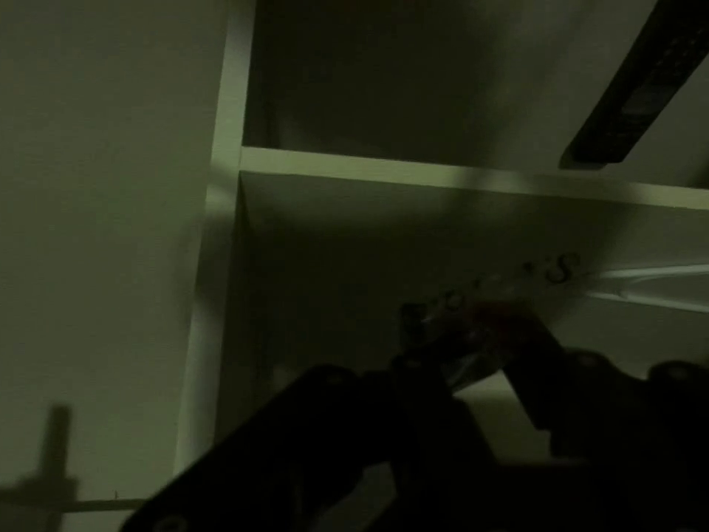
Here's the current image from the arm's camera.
is the camera less than 40 inches away from the surface at column 606, row 351
Return a boolean. True
is the camera less than 40 inches away from the surface at column 617, row 92
Return a boolean. True
is the camera less than 6 inches away from the surface at column 235, row 349
Return a boolean. False
is the camera less than 27 inches away from the surface at column 642, row 224
Return a boolean. True
